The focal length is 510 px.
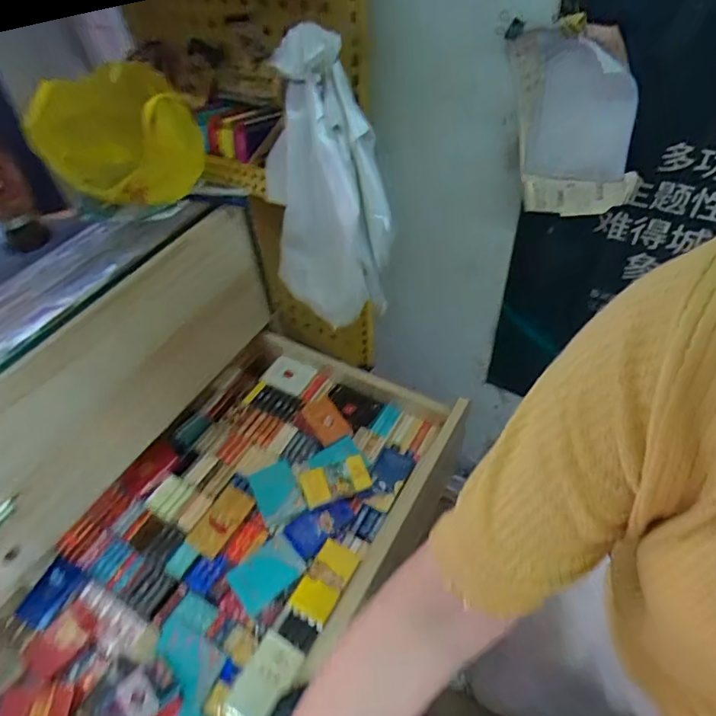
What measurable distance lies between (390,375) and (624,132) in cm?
67.8

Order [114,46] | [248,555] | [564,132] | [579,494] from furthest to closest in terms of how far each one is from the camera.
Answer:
[114,46] → [248,555] → [564,132] → [579,494]

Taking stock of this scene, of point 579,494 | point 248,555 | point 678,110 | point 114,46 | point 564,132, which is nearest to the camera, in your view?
point 579,494

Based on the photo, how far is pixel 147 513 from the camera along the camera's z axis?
0.800 metres

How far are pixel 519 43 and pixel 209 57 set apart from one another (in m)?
0.508

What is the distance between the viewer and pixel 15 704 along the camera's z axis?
0.619 meters

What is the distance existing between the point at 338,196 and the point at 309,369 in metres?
0.384

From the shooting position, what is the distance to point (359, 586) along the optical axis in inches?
27.12

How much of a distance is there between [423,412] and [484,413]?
348 millimetres

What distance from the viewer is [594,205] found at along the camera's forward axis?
67.3 centimetres

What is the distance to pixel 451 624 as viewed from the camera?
34.5 cm

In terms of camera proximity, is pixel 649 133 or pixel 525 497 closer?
pixel 525 497

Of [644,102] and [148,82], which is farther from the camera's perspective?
[148,82]

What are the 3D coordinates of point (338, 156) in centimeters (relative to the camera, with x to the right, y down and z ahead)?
(-2.4, -24.9, 62.8)

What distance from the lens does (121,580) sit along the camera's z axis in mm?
732

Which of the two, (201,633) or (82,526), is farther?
(82,526)

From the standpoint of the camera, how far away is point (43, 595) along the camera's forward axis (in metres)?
0.708

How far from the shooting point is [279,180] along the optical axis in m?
0.688

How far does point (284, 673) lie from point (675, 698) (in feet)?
1.418

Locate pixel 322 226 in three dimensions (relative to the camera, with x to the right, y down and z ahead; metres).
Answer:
(-0.049, -0.183, 0.707)

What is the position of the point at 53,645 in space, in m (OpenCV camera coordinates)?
(-0.401, 0.379, 0.670)

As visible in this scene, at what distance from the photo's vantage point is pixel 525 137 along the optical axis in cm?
66.8

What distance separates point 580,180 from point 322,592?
645mm
